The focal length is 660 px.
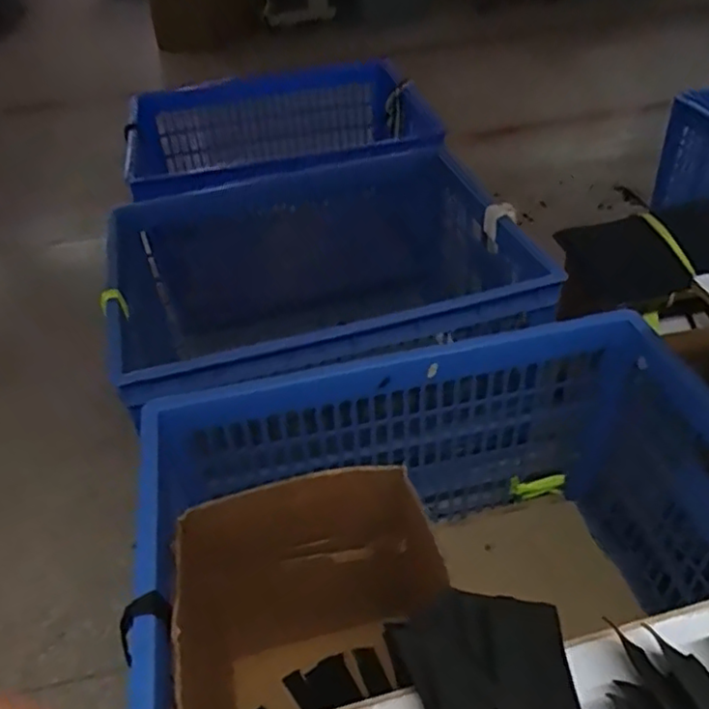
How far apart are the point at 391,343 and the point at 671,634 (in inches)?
30.75

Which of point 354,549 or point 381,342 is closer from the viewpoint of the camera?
point 354,549

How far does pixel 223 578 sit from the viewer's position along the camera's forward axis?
39.60 inches

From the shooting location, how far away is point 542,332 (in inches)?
42.40

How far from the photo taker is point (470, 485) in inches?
53.60

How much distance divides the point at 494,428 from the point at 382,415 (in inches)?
8.31

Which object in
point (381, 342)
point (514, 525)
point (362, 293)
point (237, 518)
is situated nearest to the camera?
point (237, 518)

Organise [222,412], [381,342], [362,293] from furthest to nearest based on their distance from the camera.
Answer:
1. [362,293]
2. [381,342]
3. [222,412]

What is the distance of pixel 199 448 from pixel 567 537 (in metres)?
0.74

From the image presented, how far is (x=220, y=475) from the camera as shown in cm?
109.8

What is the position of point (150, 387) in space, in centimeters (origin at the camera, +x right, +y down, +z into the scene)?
(-32.3, 5.3, 103.9)

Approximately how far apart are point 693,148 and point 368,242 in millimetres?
879

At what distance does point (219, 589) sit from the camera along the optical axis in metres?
1.01

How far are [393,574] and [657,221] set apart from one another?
2.988 ft

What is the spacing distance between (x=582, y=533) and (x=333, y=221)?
96.8 centimetres

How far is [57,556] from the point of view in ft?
5.13

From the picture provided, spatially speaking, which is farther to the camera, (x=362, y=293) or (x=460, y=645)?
(x=362, y=293)

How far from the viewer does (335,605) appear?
111.1cm

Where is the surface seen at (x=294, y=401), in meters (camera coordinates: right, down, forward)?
(-0.096, 0.074, 1.044)

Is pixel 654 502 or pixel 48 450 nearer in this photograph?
pixel 654 502

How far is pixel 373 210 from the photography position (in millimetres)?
1712

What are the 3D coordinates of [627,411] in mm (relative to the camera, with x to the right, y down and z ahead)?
(465, 96, 1119)

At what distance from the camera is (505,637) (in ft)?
1.35
